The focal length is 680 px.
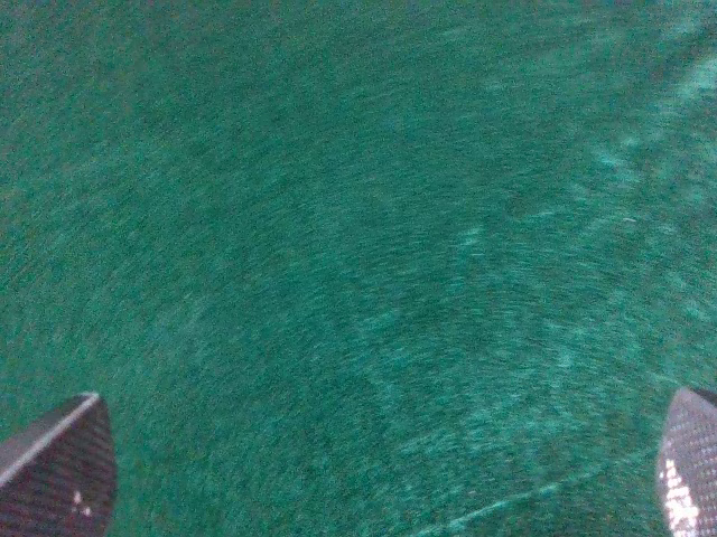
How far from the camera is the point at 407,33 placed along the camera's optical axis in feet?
1.459

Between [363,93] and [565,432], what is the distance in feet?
0.777

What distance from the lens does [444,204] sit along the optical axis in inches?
16.27

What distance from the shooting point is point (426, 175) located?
0.419 metres

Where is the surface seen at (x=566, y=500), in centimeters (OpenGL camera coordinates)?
(11.1, -12.6, -36.6)

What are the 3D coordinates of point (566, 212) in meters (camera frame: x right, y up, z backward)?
(0.125, 0.032, -0.409)

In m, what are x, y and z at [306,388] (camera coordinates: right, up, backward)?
(-0.029, -0.070, -0.388)

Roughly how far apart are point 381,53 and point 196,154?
13.5 cm

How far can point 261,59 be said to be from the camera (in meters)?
0.444

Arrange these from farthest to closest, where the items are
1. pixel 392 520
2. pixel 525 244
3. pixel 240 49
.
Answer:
1. pixel 240 49
2. pixel 525 244
3. pixel 392 520

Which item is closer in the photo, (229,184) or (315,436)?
(315,436)

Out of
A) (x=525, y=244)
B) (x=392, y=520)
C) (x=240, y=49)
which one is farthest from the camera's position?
(x=240, y=49)

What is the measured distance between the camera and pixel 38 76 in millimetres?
448

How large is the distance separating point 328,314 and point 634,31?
10.46 inches

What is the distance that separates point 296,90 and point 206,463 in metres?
0.234

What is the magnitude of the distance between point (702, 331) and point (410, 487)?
0.610 feet

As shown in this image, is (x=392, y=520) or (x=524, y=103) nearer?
(x=392, y=520)

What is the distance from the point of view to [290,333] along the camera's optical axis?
15.60 inches

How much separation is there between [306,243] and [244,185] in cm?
5.5

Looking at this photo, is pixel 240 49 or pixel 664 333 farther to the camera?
pixel 240 49

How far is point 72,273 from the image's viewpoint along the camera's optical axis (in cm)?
41.2

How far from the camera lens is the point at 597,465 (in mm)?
370

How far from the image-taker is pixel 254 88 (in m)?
0.439
